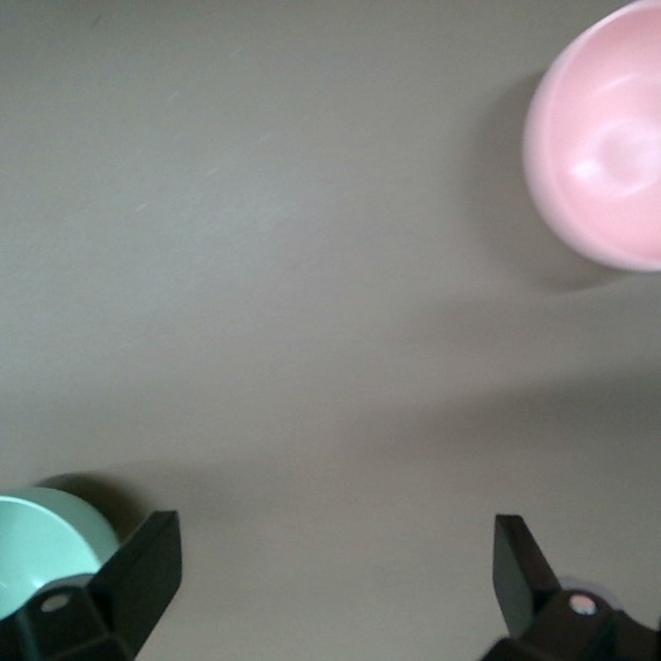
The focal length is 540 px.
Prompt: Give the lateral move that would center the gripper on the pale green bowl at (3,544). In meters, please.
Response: left: 0.275 m

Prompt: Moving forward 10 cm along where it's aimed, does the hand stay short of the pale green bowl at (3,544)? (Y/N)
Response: Y

